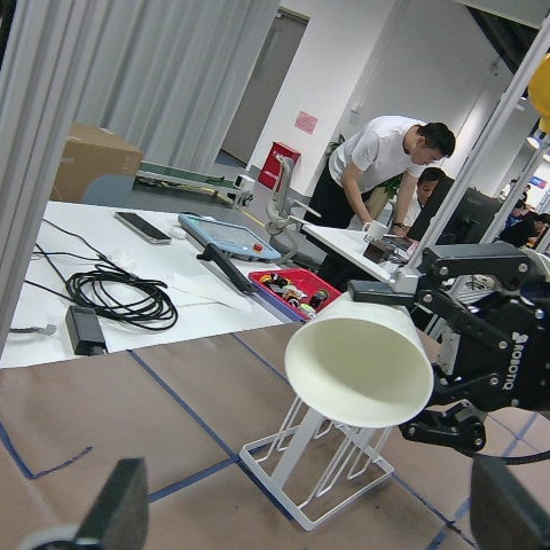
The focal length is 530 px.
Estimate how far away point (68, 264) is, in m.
1.113
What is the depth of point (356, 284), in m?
0.360
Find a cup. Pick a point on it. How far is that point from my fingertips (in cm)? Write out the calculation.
Where the fingertips would meet: at (314, 467), depth: about 16.0 cm
Cup: at (358, 366), depth: about 33.4 cm
Ahead = object depth - fingertip depth = 33.4 - 16.0 = 17.4 cm
Right of the fingertips: about 4.1 cm
Down from the fingertips: about -0.2 cm
Total distance = sqrt(ahead^2 + right^2 + down^2) = sqrt(17.4^2 + 4.1^2 + (-0.2)^2) = 17.9 cm
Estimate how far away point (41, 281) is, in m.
1.009
